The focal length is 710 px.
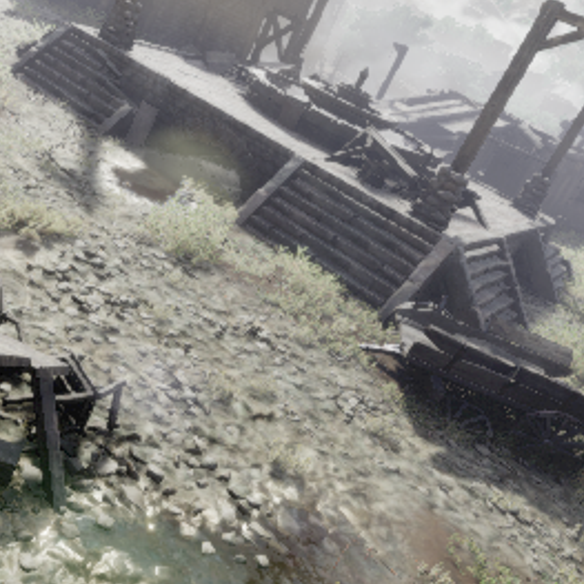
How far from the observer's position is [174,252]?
11967 millimetres

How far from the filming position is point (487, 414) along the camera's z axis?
38.3 feet

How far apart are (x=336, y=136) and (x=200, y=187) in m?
4.77

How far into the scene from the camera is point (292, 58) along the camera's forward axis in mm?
27326

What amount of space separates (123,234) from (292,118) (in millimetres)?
8606

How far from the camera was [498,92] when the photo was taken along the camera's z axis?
1475cm

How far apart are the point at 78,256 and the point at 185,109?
804 cm

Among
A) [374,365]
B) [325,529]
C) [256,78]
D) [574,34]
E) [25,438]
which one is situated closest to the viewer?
[25,438]

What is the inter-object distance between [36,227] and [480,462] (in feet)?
23.5

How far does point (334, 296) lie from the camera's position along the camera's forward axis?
13.4m

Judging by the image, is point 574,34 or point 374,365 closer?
point 374,365

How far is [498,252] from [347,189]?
14.5ft

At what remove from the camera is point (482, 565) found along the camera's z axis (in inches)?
326

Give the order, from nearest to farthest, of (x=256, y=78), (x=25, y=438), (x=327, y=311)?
(x=25, y=438) → (x=327, y=311) → (x=256, y=78)

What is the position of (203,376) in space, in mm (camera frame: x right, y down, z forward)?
(-1159, 1035, 8882)

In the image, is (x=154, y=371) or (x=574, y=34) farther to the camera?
(x=574, y=34)

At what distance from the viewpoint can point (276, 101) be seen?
19.2 meters

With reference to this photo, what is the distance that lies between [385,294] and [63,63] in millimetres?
10589

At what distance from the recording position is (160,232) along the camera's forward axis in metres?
12.2

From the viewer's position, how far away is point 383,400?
10.8 meters

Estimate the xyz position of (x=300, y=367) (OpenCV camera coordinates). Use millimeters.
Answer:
(52, 1054, 10420)

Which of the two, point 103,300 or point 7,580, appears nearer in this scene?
point 7,580

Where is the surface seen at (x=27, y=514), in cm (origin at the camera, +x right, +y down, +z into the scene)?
(-221, 183, 570)
